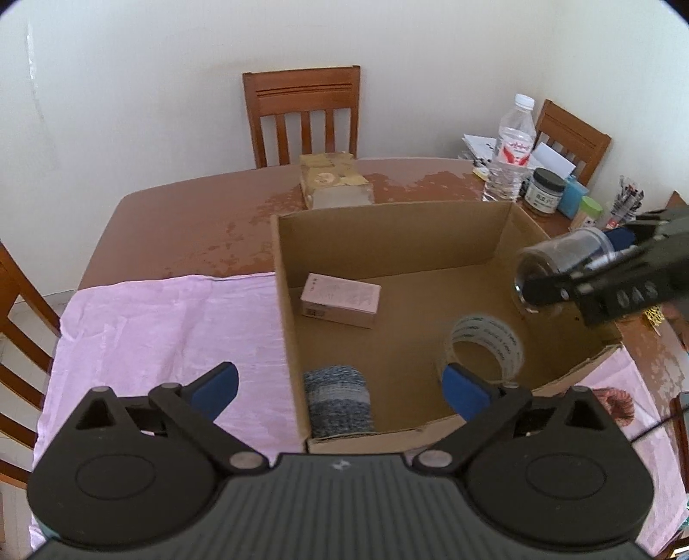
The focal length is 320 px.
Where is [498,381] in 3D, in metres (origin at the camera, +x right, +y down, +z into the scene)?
(0.161, 0.094, 0.292)

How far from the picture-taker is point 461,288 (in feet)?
1.25

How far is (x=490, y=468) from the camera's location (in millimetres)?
53

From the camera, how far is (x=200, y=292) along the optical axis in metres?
0.35

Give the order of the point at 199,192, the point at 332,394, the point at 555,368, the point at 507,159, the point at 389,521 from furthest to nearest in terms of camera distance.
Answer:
the point at 199,192
the point at 507,159
the point at 555,368
the point at 332,394
the point at 389,521

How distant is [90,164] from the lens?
83.4 cm

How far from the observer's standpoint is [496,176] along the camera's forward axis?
1.569 feet

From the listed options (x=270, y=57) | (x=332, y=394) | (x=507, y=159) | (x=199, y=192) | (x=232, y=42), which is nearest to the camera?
(x=332, y=394)

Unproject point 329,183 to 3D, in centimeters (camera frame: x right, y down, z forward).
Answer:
(-1.7, -15.0, 43.6)

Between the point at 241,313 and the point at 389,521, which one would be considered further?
the point at 241,313

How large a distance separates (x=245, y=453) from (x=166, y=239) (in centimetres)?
45.3

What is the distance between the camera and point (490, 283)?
39.0 centimetres

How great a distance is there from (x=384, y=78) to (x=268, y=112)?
0.42 m

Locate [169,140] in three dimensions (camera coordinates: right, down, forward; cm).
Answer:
(-58.5, -50.9, 89.8)

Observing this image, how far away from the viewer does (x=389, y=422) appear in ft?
0.88

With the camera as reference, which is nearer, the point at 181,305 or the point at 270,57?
the point at 181,305

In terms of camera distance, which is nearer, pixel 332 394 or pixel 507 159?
pixel 332 394

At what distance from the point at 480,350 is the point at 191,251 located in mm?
388

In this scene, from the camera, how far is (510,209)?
0.34 m

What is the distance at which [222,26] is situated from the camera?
676 millimetres

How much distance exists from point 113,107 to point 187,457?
3.866 feet

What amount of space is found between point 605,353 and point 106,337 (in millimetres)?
506

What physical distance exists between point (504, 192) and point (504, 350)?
320mm
